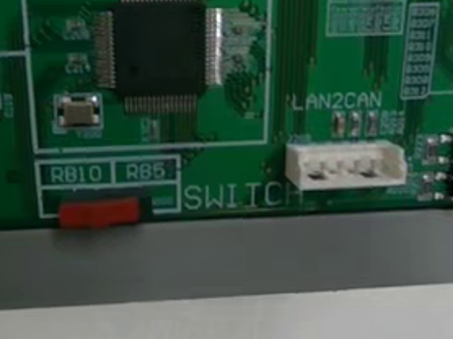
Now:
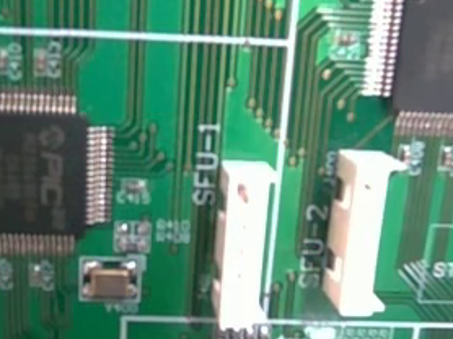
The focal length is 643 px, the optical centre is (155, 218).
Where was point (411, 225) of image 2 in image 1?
out of view
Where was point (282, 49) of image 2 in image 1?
out of view
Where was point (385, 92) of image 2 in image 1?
out of view
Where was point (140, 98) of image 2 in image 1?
out of view
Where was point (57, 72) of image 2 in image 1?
out of view
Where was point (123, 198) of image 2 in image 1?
out of view
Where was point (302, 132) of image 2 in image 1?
out of view
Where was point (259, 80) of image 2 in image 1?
out of view
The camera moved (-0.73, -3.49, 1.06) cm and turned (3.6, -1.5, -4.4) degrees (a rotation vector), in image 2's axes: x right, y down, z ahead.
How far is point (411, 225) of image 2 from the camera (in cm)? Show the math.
In image 1: out of view, so can't triangulate
Depth ≈ 5.4 cm
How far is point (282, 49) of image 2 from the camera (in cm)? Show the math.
In image 1: out of view, so can't triangulate
Depth ≈ 5.0 cm
